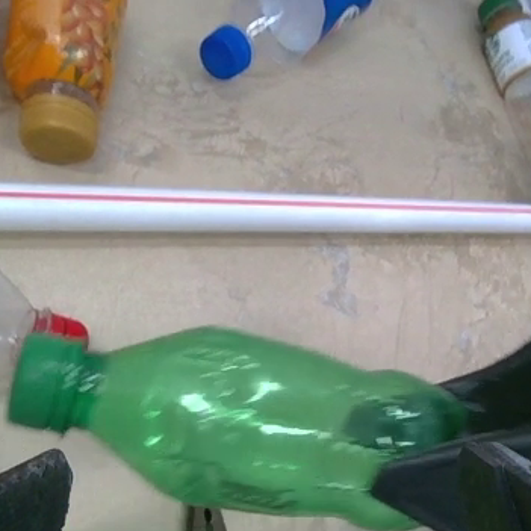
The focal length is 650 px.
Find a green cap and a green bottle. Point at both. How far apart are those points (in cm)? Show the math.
Green cap: at (56, 368), depth ~ 19.0 cm
Green bottle: at (260, 428), depth ~ 20.5 cm
Difference in the image plane ~ 6.2 cm
Depth difference = 20.5 - 19.0 = 1.5 cm
Distance = sqrt(difference in the image plane**2 + depth difference**2) = sqrt(6.2**2 + 1.5**2) = 6.4 cm
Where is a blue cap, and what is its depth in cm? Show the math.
Pixel: (226, 46)
Edges: (204, 67), (248, 38)
Apparent span = sqrt((248 - 204)**2 + (67 - 38)**2) = 53 px
Real span ~ 3.4 cm
Distance from the camera = focal length * real span / apparent span = 650 * 3.4 / 53 = 41.7 cm
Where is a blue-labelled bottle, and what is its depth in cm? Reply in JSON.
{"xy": [288, 12], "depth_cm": 47.1}
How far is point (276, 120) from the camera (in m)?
0.47
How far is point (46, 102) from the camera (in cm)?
33.7
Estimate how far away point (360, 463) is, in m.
0.22
